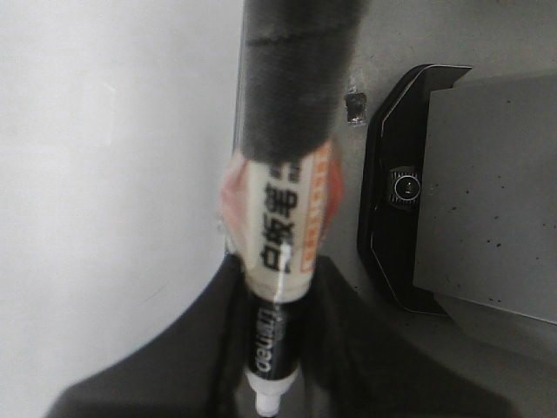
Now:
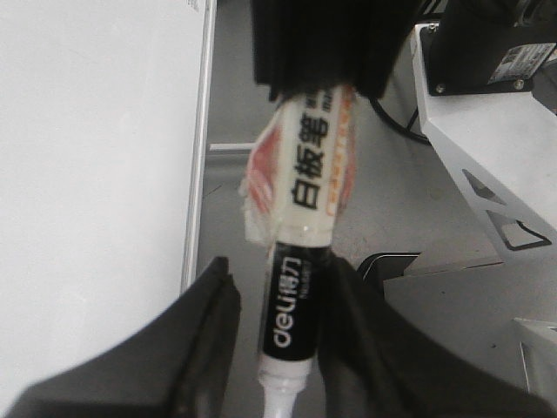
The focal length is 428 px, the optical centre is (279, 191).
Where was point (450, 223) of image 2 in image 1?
[513, 34]
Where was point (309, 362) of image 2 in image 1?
moved
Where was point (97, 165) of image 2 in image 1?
out of view
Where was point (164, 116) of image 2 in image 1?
out of view
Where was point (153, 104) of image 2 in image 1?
out of view
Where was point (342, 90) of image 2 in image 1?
moved
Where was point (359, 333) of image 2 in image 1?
on the gripper
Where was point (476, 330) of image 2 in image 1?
[541, 139]
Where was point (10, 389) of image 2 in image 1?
[59, 132]
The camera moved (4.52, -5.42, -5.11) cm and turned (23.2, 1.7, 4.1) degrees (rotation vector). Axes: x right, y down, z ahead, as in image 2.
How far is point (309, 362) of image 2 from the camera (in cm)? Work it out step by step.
Match in image 1: it moved, so can't triangulate
Depth by eye ≈ 11.0 cm
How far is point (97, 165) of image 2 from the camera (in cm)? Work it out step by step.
Match in image 1: out of view, so can't triangulate
Depth by eye ≈ 34.6 cm
